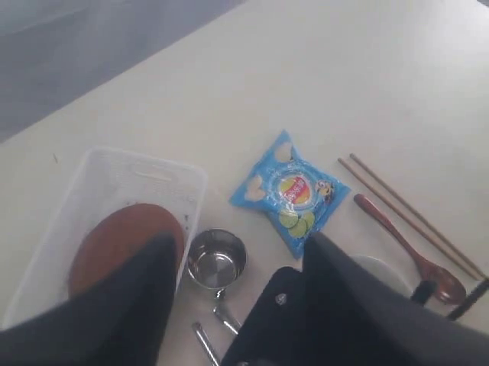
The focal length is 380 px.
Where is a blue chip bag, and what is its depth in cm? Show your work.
Position in the image: (298, 196)
Edges: (255, 164), (325, 223)
Size in pixels = √((325 − 255)² + (223 − 164)²) = 92 px
Real size ≈ 12.1 cm
Depth = focal length × real size ÷ size in pixels = 380 × 12.1 ÷ 92 = 50.0 cm
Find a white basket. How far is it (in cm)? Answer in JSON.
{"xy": [114, 179], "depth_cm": 50.3}
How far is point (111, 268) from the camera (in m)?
0.442
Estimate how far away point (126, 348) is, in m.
0.071
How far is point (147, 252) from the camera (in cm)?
9.9
